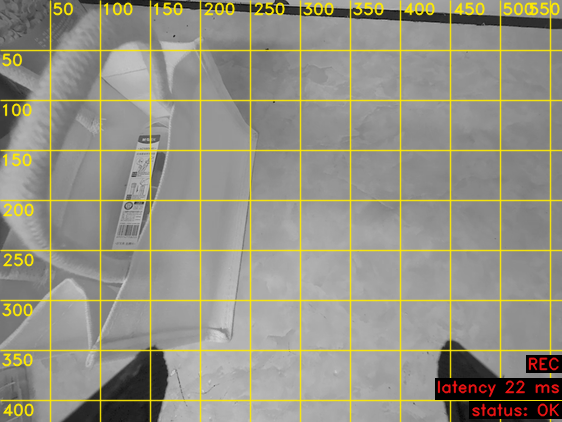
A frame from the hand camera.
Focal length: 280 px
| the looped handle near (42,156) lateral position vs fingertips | left 83 millimetres |
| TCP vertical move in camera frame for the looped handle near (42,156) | up |
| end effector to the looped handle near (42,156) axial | 22 millimetres |
